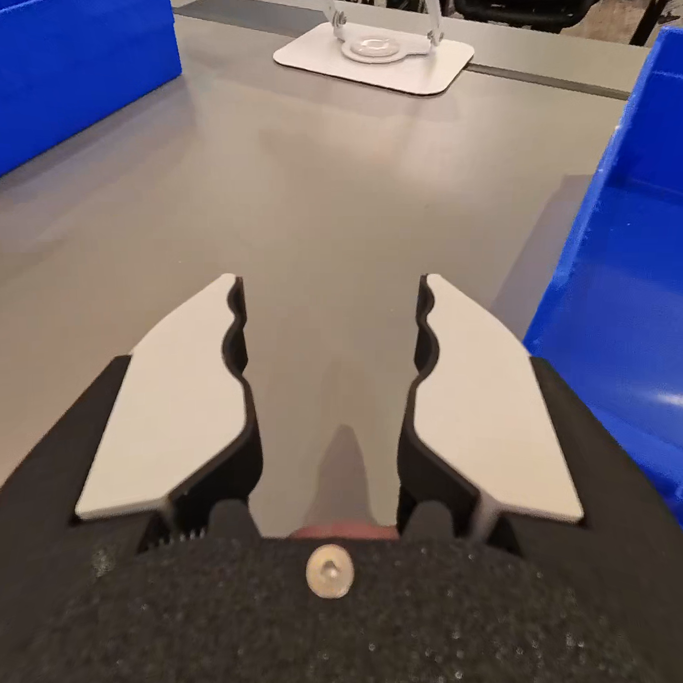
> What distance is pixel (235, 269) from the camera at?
about 262 millimeters
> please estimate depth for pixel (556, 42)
about 490 millimeters
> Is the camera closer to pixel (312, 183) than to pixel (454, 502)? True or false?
false
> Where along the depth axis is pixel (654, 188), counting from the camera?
about 309 millimeters
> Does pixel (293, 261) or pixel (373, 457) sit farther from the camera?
pixel (293, 261)
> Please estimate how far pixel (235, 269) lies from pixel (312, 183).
about 112 millimeters
